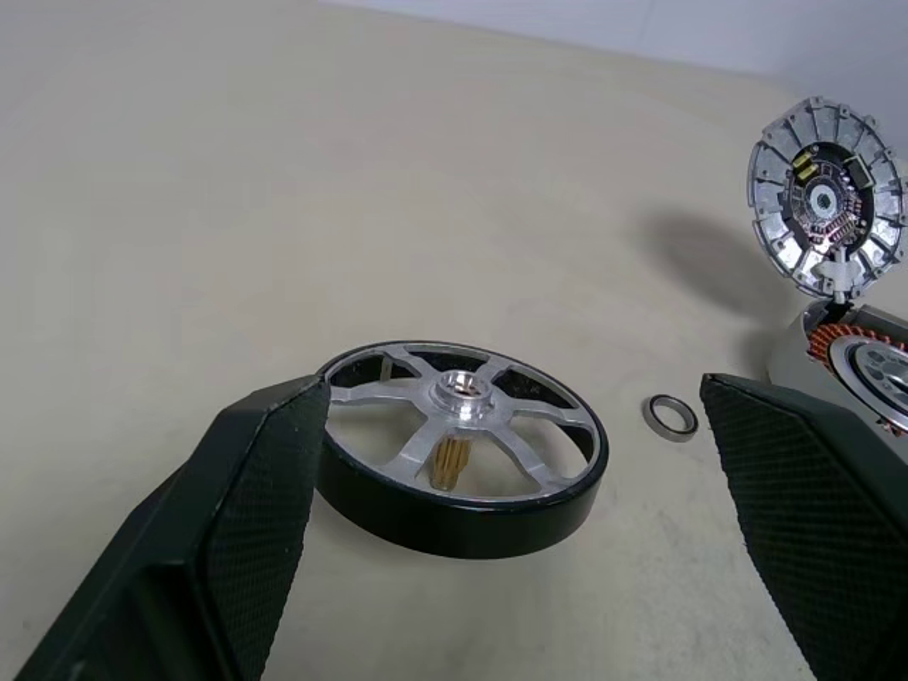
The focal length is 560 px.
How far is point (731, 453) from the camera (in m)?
0.091
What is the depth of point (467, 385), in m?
0.154
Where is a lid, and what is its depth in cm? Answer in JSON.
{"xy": [827, 192], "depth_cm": 24.6}
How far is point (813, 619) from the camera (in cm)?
7.0
